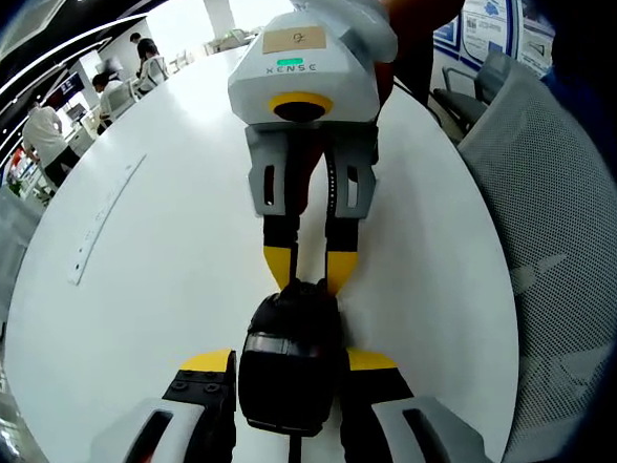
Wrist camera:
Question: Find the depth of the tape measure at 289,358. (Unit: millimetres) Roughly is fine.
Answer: Measured from the camera, the tape measure at 289,358 is 80 millimeters away.

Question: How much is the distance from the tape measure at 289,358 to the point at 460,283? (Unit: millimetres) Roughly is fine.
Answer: distance from the tape measure at 289,358 to the point at 460,283 is roughly 170 millimeters

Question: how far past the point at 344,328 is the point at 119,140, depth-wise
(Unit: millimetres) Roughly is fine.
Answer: The depth gap between the point at 344,328 and the farther point at 119,140 is 318 millimeters.

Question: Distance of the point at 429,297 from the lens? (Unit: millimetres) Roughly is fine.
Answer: The camera depth at the point at 429,297 is 164 millimeters.

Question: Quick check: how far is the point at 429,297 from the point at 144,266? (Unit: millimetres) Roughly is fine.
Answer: Between the point at 429,297 and the point at 144,266, the distance is 297 millimeters.

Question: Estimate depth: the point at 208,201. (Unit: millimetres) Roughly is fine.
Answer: The point at 208,201 lies at roughly 248 millimeters from the camera.

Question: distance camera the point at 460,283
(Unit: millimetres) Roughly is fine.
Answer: The depth of the point at 460,283 is 166 millimeters.

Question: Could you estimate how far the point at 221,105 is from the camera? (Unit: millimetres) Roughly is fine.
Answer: The range from the camera to the point at 221,105 is 424 millimeters.

